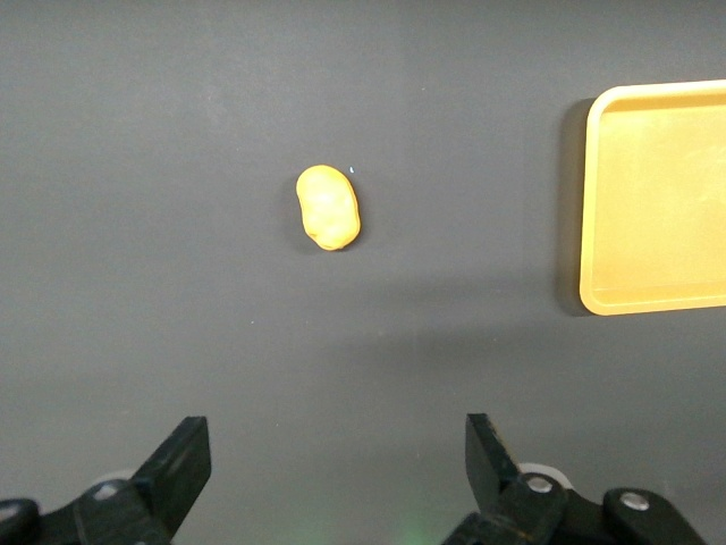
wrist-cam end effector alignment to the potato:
left by 3.0 cm, up by 11.3 cm
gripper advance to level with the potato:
31.4 cm
